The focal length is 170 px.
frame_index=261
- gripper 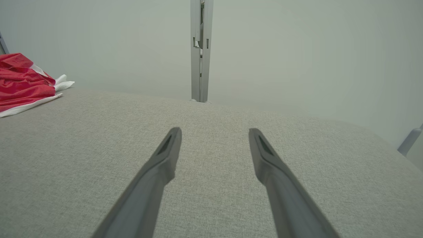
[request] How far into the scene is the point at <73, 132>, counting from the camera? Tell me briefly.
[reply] I'd say 311 millimeters.
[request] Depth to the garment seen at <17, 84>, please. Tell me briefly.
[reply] Around 389 millimeters.
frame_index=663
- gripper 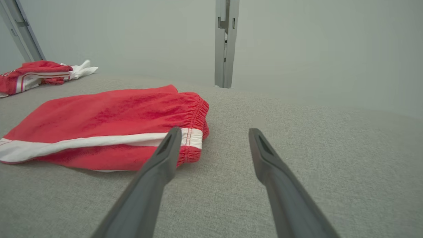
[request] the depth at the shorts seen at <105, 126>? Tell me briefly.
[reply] Somewhere near 228 millimeters.
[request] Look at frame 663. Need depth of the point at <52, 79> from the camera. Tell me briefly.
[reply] 423 millimeters from the camera.
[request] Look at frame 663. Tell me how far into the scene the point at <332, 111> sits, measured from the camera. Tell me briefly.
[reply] Its depth is about 344 millimeters.
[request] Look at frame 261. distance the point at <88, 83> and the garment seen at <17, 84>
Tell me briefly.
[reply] That's roughly 466 millimeters.
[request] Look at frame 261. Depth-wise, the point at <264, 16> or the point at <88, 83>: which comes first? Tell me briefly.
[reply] The point at <264, 16> is in front.
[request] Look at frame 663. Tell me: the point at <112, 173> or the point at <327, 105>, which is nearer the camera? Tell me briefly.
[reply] Closer: the point at <112, 173>
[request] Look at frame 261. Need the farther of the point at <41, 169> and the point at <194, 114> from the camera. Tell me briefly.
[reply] The point at <194, 114> lies farther out.
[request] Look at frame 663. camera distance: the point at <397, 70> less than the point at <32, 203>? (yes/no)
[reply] No
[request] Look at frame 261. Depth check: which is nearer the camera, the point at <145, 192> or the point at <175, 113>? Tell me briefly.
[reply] Looks like the point at <145, 192>.
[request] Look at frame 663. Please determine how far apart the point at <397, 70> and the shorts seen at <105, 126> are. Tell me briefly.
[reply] Estimated: 861 millimeters.
